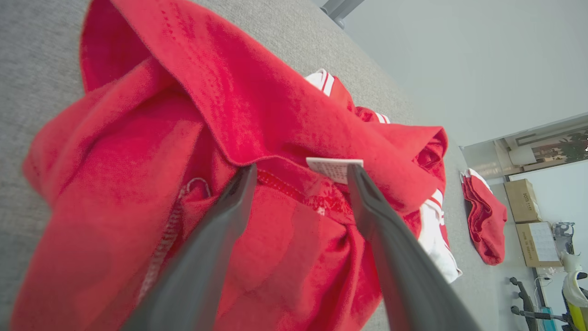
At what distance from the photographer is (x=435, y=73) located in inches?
28.85

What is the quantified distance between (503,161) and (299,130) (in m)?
5.209

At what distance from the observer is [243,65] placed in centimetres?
8.9

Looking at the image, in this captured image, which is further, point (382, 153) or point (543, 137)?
point (543, 137)

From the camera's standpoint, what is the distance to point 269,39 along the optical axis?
0.610 feet

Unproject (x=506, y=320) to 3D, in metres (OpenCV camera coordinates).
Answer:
(1.781, 1.303, 1.797)

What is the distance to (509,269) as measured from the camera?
2.230 meters

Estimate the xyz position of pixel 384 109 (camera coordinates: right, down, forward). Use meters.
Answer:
(0.121, -0.075, 0.295)

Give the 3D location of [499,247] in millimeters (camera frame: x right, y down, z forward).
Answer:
(399, 159, 424)

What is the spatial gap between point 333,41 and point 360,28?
44.3 centimetres

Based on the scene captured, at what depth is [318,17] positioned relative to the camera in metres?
0.262

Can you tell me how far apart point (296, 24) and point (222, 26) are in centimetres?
16.8

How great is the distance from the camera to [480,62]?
67.4cm

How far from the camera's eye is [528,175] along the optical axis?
319.6 centimetres

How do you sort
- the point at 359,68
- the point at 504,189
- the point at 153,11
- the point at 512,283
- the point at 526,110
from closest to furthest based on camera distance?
the point at 153,11
the point at 359,68
the point at 526,110
the point at 512,283
the point at 504,189

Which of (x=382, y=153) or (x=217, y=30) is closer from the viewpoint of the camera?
(x=217, y=30)

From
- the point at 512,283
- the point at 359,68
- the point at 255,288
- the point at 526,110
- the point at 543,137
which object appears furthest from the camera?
the point at 543,137

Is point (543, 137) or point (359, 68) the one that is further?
point (543, 137)

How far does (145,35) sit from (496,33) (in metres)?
0.864

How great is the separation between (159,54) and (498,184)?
428.9 cm

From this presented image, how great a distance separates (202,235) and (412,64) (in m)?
0.834

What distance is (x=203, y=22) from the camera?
0.080 meters

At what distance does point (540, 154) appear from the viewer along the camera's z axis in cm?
357.3
